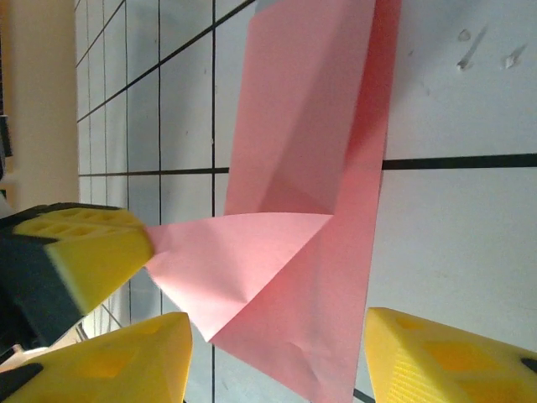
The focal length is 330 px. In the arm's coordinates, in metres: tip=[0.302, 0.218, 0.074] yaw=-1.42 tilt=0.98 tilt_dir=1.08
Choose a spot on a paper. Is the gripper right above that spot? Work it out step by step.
Paper: at (288, 315)
Going straight down, the gripper lands at: (391, 295)
Offset right in the image ≈ -0.063 m
Offset up in the image ≈ -0.020 m
Image right, in the arm's axes = (cos(yaw), sin(yaw)) = (cos(-1.42), sin(-1.42)) = (0.150, -0.989)
Image up, in the arm's axes = (-sin(yaw), cos(yaw)) = (0.989, 0.150)
Move = offset right × image right + offset up × image up = -0.063 × (0.150, -0.989) + (-0.020) × (0.989, 0.150) = (-0.029, 0.059) m
Goal = tip + move = (0.302, 0.218) + (-0.029, 0.059) = (0.273, 0.277) m
Length of the move = √((-0.029)² + 0.059²) = 0.066 m
Lined up (within 0.02 m)? 0.066 ≥ 0.02, so no
